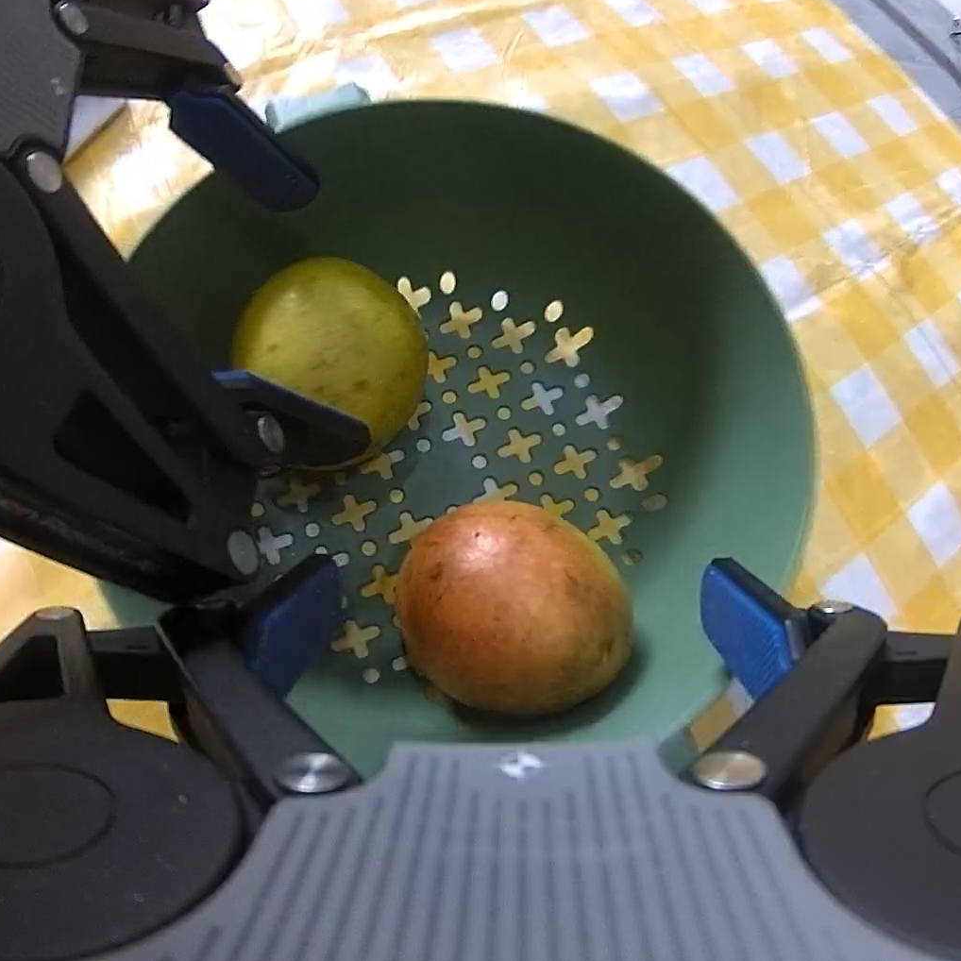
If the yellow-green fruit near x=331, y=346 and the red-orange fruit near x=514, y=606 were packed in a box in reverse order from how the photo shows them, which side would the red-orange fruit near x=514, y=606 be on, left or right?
Left
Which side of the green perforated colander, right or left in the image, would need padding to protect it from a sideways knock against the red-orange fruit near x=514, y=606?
Left
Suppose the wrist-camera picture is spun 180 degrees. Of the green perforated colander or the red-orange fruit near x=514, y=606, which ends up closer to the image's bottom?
The green perforated colander
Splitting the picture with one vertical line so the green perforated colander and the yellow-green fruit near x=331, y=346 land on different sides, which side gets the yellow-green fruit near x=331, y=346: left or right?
Left
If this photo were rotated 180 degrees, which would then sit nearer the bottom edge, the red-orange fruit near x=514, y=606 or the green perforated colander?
The green perforated colander
